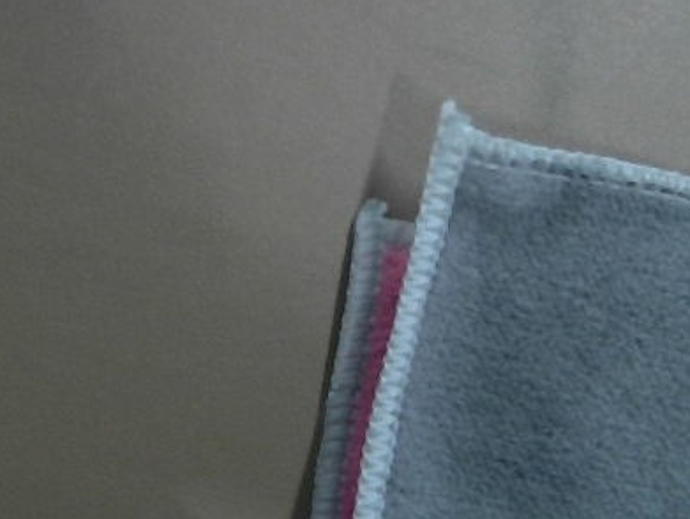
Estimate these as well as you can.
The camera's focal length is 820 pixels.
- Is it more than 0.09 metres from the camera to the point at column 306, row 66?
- yep
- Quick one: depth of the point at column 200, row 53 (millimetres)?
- It's about 164 millimetres away.
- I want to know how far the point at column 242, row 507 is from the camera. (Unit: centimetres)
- Roughly 16.5 centimetres from the viewpoint.
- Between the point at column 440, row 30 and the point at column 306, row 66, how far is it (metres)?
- Around 0.030 metres.
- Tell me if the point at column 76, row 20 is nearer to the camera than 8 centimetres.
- nope
